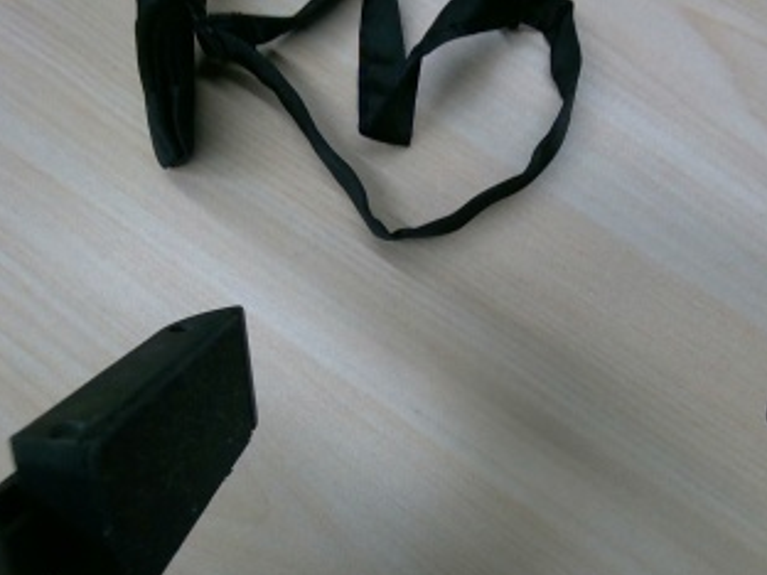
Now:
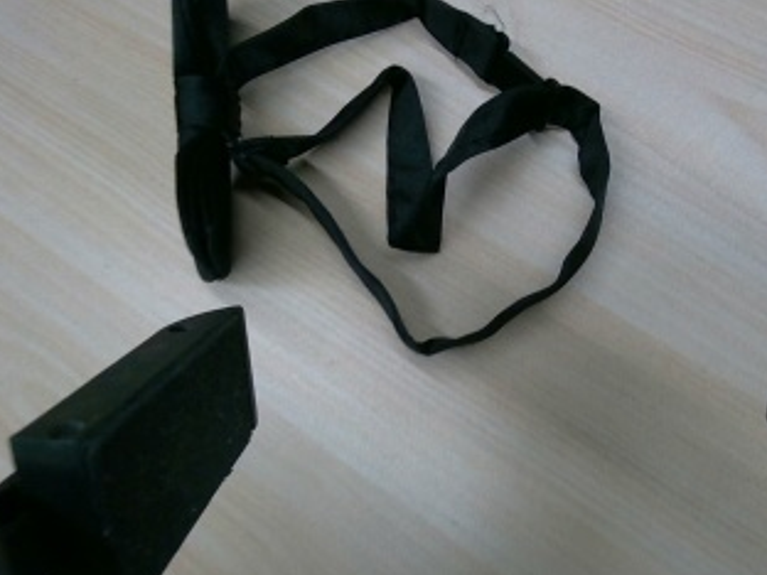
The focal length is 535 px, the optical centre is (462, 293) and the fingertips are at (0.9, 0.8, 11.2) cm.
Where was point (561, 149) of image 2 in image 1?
[533, 50]
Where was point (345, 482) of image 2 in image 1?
[308, 374]
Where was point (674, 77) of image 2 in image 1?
out of view
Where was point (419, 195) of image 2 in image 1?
[391, 87]
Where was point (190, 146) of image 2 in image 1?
[150, 12]
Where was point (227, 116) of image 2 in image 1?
out of view
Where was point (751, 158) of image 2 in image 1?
[711, 67]
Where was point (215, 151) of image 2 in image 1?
[176, 24]
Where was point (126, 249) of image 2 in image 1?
[75, 134]
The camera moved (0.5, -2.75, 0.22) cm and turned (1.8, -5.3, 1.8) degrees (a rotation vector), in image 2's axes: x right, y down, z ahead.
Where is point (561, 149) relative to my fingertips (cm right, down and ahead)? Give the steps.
Same point in image 1: (533, 50)
Lens distortion: small
Without the rotation = (533, 50) rotated by (-1.8, 5.3, -1.8) degrees = (575, 63)
Disparity in y = 63 - 149 = -86 px
Pixels from centre = 63 - 293 = -230 px
Depth = (focal length × move down - pixels from centre × move ahead) / disparity = (535 × (-2.75) - (-230) × 0.22) / (-86) = (-1471.25 - (-50.6)) / (-86) = -1420.65 / (-86) = 16.5 cm
Right of the camera = (x - centre x) × depth / focal length = (561 - 462) × 16.5 / 535 = 3.1 cm
Down from the camera = (y - centre y) × depth / focal length = (149 - 293) × 16.5 / 535 = -4.4 cm
From the fingertips = (right, down, depth) - fingertips = (3.1, -4.4, 16.5) - (0.9, 0.8, 11.2) = (2.2, -5.2, 5.3) cm
Between the fingers? no
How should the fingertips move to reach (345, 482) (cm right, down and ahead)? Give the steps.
Same point in image 1: (308, 374)
Lens distortion: small
Without the rotation = (308, 374) rotated by (-1.8, 5.3, -1.8) degrees = (362, 393)
Disparity in y = 393 - 482 = -89 px
Pixels from centre = 393 - 293 = 100 px
Depth = (focal length × move down - pixels from centre × move ahead) / disparity = (535 × (-2.75) - 100 × 0.22) / (-89) = (-1471.25 - 22) / (-89) = -1493.25 / (-89) = 16.8 cm
Right of the camera = (x - centre x) × depth / focal length = (345 - 462) × 16.8 / 535 = -3.7 cm
Down from the camera = (y - centre y) × depth / focal length = (482 - 293) × 16.8 / 535 = 5.9 cm
From the fingertips = (right, down, depth) - fingertips = (-3.7, 5.9, 16.8) - (0.9, 0.8, 11.2) = (-4.6, 5.1, 5.6) cm
Between the fingers? no
